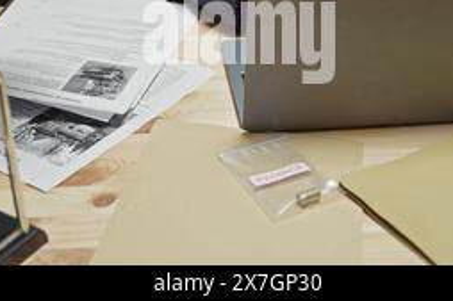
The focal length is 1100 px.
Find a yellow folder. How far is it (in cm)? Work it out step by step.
Pixel: (222, 207)
Opposite edges: (118, 203), (361, 211)
Apparent size = √((361 - 118)² + (211 - 203)²) = 243 px
True size ≈ 22.7 cm
Distance from the camera = focal length · true size / apparent size = 1100 · 22.7 / 243 = 102.8 cm
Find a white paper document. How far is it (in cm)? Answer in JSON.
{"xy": [50, 129], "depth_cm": 115.7}
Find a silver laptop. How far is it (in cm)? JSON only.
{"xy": [391, 34], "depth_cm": 109.7}
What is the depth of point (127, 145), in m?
1.141
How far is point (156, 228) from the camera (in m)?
1.014
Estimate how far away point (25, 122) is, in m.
1.165
